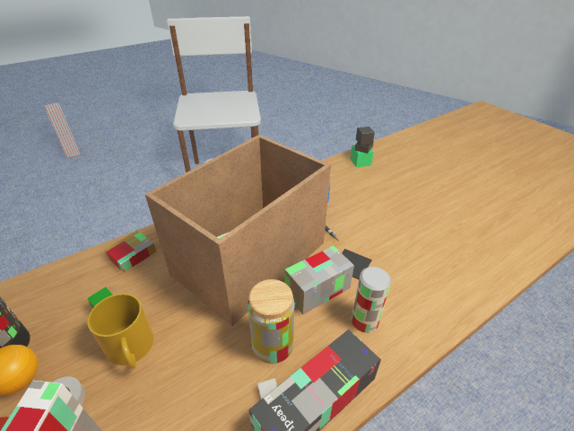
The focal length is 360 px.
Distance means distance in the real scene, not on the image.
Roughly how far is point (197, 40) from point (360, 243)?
62.23 inches

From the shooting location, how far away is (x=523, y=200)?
1.006 m

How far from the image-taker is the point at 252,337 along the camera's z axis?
2.022ft

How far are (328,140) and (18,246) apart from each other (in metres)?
1.957

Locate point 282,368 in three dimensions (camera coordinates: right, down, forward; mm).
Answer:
(-9, 268, 635)

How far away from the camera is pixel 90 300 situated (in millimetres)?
699

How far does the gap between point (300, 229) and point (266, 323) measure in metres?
0.241

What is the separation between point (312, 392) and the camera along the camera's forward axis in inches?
21.17

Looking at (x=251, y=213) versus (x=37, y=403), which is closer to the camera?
(x=37, y=403)

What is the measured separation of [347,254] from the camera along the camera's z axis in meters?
0.843

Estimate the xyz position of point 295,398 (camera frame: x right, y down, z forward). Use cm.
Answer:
(1.2, 26.7, 53.2)

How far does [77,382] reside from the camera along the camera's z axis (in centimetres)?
59.7

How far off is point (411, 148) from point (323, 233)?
1.867 feet

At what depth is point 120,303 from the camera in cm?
65.7

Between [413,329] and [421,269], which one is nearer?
[413,329]

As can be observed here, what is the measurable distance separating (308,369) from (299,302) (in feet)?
0.534

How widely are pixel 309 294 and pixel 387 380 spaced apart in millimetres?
196

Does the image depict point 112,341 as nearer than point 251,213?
Yes

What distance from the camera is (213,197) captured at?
79.1 cm

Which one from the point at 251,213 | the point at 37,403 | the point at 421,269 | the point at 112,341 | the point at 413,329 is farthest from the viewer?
the point at 251,213

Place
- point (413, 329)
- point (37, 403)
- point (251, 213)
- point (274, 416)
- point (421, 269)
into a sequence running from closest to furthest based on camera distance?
point (37, 403) → point (274, 416) → point (413, 329) → point (421, 269) → point (251, 213)

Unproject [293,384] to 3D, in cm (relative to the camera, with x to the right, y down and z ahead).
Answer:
(1.0, 25.5, 54.7)

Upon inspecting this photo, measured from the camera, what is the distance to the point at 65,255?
174.7cm
